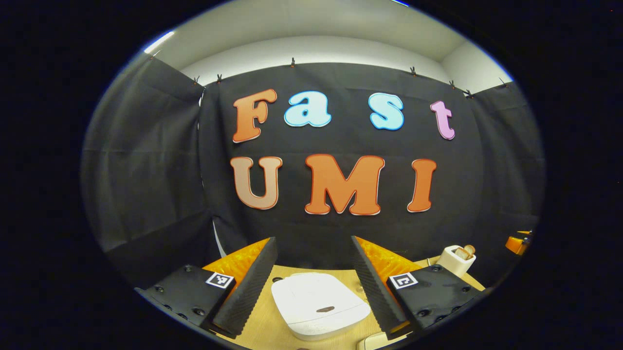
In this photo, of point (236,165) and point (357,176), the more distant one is point (236,165).
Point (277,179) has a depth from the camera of 29.3in.
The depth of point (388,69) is 24.6in.
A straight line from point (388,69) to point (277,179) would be 38.4in long.
